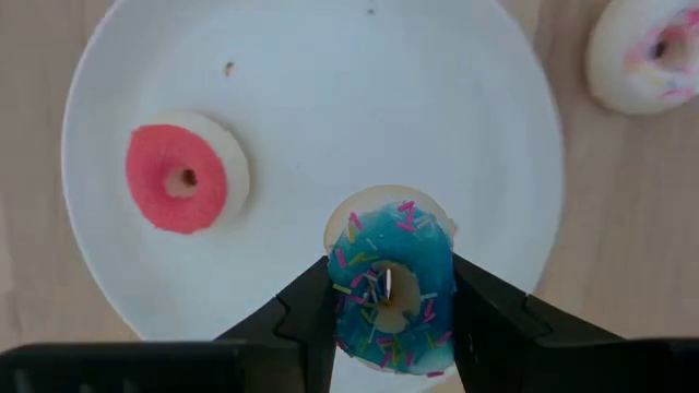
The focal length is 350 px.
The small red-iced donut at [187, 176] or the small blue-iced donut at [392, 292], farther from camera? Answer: the small red-iced donut
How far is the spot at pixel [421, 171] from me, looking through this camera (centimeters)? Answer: roughly 15.0 centimeters
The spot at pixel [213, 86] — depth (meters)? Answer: roughly 0.145 meters
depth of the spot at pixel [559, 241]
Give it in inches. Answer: roughly 6.5 inches
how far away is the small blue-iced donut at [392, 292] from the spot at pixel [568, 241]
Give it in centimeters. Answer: roughly 11.8 centimeters
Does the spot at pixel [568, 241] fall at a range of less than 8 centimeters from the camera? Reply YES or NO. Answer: NO
